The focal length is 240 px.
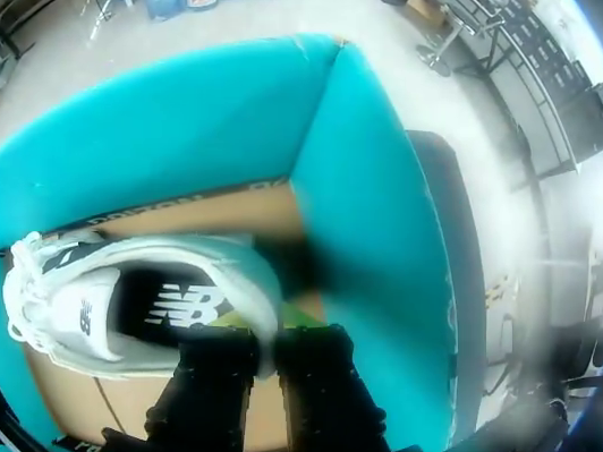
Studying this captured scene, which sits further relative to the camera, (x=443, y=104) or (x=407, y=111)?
(x=443, y=104)

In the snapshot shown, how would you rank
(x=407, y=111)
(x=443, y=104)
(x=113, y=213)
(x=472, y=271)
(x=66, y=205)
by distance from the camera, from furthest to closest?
(x=443, y=104), (x=407, y=111), (x=472, y=271), (x=113, y=213), (x=66, y=205)

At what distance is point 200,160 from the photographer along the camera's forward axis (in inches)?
5.18

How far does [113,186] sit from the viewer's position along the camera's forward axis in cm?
12.0

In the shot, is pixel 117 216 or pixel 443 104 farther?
pixel 443 104

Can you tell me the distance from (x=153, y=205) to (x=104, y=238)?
6.5 cm

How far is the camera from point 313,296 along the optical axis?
0.653 feet

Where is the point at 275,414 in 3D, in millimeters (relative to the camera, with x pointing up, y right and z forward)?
(-181, -17, 177)

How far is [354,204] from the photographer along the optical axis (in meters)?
0.123

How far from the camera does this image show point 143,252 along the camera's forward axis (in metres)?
0.103

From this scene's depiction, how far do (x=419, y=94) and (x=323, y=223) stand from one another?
1.638 m

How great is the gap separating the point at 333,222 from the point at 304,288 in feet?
0.242

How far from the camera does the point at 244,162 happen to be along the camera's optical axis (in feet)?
0.500

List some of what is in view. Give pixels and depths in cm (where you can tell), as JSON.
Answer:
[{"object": "shoe", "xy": [142, 309]}, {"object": "teal shoebox", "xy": [368, 202], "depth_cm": 11.0}]

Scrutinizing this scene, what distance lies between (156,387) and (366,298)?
0.206 m

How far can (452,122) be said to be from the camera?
4.371 ft

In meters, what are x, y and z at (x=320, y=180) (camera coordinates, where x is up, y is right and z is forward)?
(0.029, 0.012, 0.152)

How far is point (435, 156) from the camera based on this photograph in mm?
265
